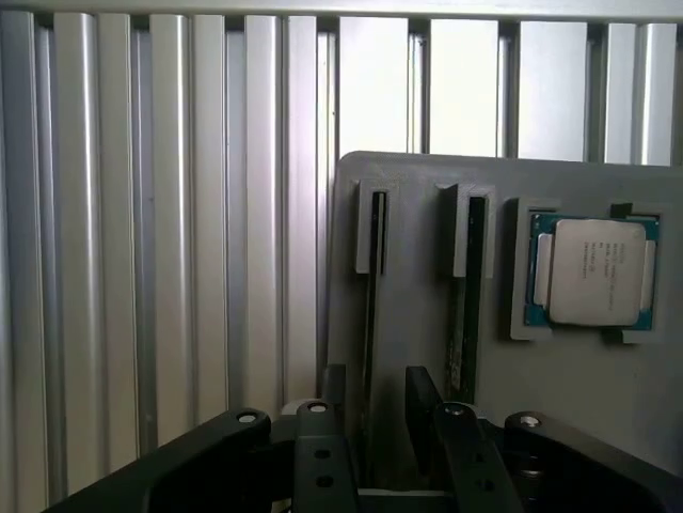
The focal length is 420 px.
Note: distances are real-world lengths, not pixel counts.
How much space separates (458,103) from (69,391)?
0.215 metres

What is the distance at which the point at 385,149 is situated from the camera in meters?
0.185

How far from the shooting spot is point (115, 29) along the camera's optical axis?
181 mm

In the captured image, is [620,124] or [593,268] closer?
[593,268]

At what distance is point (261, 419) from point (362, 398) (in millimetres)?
86

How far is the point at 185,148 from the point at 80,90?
2.02 inches

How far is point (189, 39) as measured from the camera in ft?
0.603

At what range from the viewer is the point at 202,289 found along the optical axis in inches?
7.32

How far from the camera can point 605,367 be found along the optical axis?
7.22 inches

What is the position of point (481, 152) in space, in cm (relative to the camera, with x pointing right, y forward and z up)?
(6.3, 18.6, 4.8)

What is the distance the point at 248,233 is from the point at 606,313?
15.3 centimetres

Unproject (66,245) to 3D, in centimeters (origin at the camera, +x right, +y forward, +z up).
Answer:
(-12.1, 18.3, 0.7)

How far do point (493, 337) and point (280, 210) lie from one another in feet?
0.356

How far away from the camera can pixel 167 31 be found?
181 mm

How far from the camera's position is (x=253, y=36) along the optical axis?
18.3 centimetres

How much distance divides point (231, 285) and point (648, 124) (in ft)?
0.662

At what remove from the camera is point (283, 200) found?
0.187 m

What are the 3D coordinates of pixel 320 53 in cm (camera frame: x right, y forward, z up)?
(-0.9, 18.6, 9.2)

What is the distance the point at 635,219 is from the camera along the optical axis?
171 millimetres
